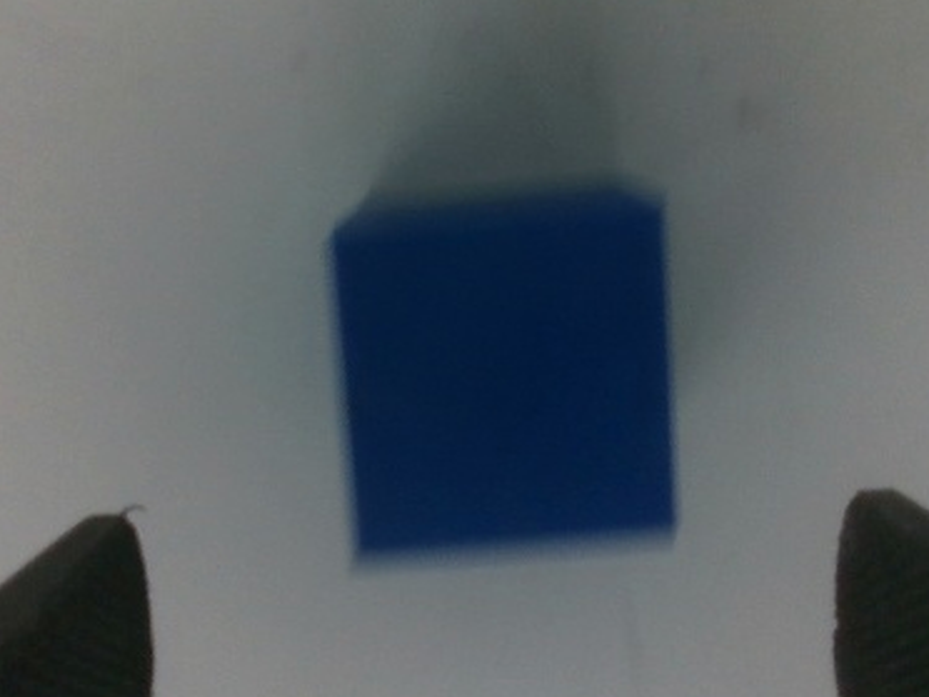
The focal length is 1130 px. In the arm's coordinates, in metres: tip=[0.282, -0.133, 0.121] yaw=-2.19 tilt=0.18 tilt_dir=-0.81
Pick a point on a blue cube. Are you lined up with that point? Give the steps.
Blue cube: pixel (498, 293)
Where the gripper would land: (470, 428)
Gap right in the picture ~ 0.005 m
Gap up in the picture ~ 0.021 m
Picture right, in the arm's axes = (cos(yaw), sin(yaw)) = (cos(-2.19), sin(-2.19)) = (-0.580, -0.814)
Picture up, in the arm's axes = (-sin(yaw), cos(yaw)) = (0.814, -0.580)
Move = gap right * picture right + gap up * picture up = 0.005 * (-0.580, -0.814) + 0.021 * (0.814, -0.580) = (0.014, -0.016) m
Goal = tip + move = (0.282, -0.133) + (0.014, -0.016) = (0.296, -0.149) m
Length of the move = sqrt(0.014**2 + (-0.016)**2) = 0.021 m
Lined up (within 0.02 m)? 0.021 >= 0.02, so no
